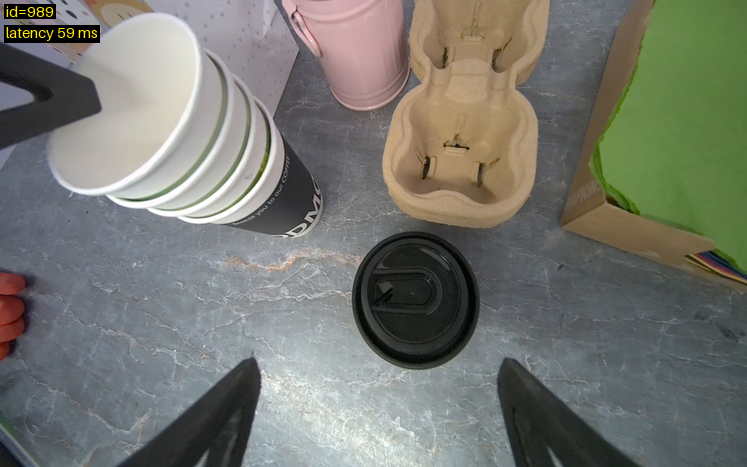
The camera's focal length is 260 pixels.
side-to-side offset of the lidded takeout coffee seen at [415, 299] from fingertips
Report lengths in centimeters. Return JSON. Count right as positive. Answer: {"right_cm": 2.8}
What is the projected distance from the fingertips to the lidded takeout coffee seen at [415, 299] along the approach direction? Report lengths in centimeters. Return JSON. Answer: {"answer_cm": 7.7}
